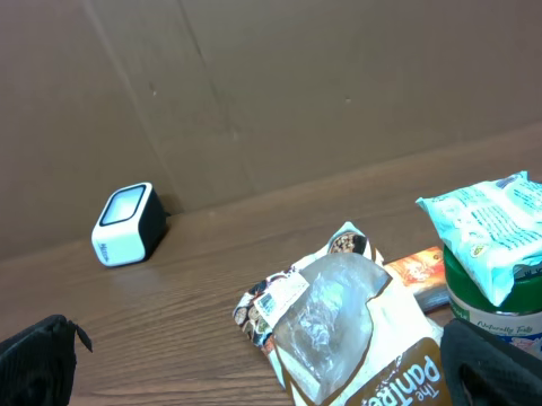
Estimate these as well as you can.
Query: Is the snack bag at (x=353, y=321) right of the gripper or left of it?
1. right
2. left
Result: 1
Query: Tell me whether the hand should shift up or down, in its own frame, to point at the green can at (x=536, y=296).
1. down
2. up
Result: 1
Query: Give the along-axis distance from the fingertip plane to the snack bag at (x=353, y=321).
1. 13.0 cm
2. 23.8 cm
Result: 1
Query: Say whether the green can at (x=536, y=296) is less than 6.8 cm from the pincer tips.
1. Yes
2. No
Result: 2
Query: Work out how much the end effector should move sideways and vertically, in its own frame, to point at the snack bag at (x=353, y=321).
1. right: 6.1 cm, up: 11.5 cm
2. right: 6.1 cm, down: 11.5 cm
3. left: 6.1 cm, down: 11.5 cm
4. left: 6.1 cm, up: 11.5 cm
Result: 2
